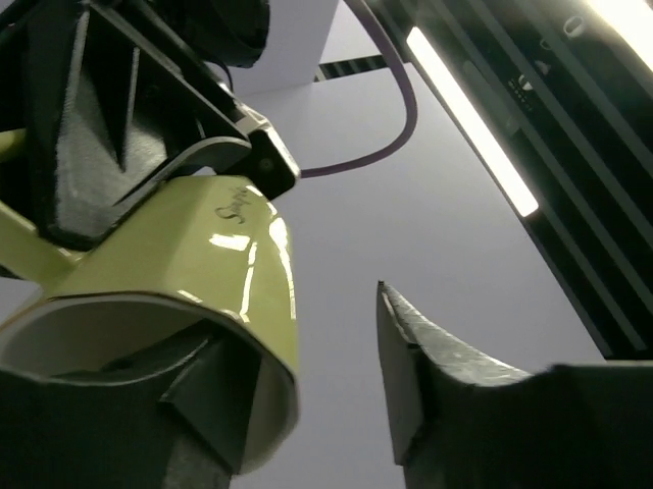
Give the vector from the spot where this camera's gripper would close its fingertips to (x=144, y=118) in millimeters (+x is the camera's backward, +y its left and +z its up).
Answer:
(-9, 70, 68)

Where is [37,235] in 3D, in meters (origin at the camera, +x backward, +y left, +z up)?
(-0.107, 0.080, 0.002)

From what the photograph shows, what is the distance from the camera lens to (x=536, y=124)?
2.580m

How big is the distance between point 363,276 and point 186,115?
2.032 ft

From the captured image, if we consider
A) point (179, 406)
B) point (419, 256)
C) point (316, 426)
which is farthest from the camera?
point (419, 256)

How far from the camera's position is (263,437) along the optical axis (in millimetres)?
119

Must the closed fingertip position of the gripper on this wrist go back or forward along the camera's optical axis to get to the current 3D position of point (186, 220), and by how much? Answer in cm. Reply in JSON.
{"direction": "back", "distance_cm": 2.6}

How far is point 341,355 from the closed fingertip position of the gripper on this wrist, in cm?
57.6

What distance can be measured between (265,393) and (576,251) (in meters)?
2.834

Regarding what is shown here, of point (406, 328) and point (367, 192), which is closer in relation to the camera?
point (406, 328)

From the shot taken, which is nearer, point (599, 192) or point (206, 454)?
point (206, 454)

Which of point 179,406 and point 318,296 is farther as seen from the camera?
point 318,296

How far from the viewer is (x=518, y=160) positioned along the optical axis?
2667 millimetres

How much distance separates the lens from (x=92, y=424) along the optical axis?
1.97 inches

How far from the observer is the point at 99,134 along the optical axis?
0.130 m

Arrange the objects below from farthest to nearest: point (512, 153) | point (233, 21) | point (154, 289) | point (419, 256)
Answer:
point (512, 153) > point (419, 256) > point (233, 21) > point (154, 289)

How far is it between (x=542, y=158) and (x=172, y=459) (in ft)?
9.637

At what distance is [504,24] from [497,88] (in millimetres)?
403

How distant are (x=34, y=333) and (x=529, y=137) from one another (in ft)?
9.641

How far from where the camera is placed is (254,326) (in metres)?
0.106

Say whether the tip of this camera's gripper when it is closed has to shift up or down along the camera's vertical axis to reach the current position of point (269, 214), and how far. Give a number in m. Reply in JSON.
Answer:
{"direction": "up", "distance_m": 0.029}

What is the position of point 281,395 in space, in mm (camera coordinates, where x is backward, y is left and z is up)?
(-113, 15, -43)

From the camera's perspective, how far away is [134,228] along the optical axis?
0.121 metres

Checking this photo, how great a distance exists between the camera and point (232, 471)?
103 millimetres

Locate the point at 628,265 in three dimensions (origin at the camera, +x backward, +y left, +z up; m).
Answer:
(-2.394, -1.769, -0.138)

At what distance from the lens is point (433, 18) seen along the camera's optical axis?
2864mm

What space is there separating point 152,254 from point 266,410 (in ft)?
0.184
